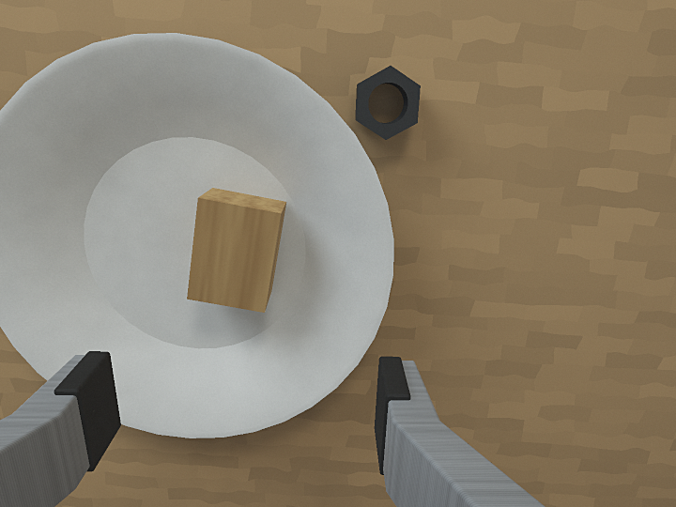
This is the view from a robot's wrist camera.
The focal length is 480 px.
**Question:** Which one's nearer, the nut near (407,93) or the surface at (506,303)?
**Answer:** the nut near (407,93)

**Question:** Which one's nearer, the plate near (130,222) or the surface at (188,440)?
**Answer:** the plate near (130,222)

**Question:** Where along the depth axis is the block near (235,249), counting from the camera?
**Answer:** 7.9 inches

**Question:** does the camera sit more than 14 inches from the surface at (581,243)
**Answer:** no

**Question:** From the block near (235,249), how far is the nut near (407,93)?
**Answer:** 3.8 inches

